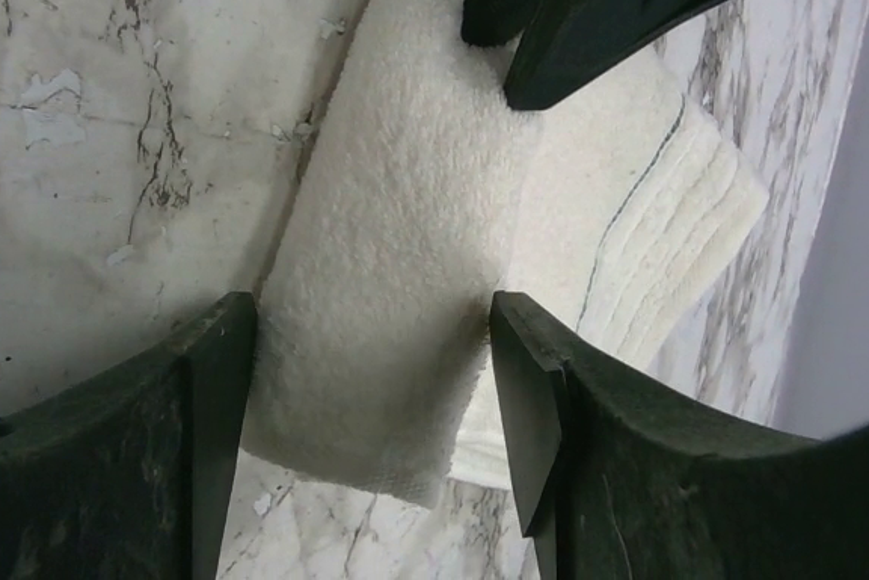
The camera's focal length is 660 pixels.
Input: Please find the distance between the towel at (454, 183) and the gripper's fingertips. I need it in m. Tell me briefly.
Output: Roughly 0.034 m.
